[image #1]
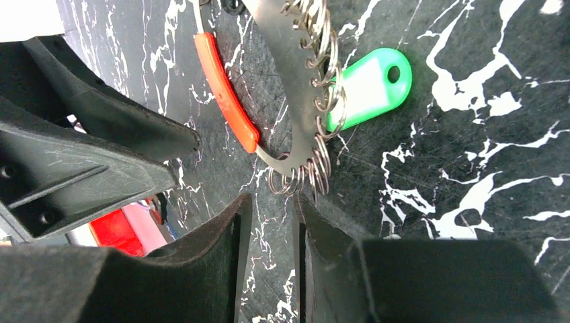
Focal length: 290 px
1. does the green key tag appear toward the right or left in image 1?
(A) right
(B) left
(A) right
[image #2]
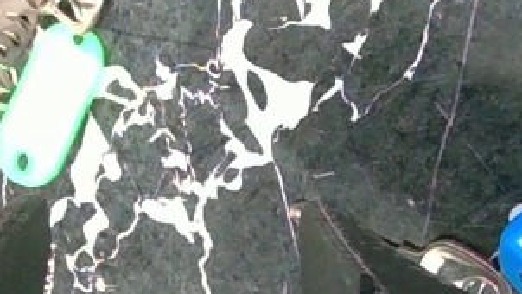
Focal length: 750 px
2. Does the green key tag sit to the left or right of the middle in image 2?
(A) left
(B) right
(A) left
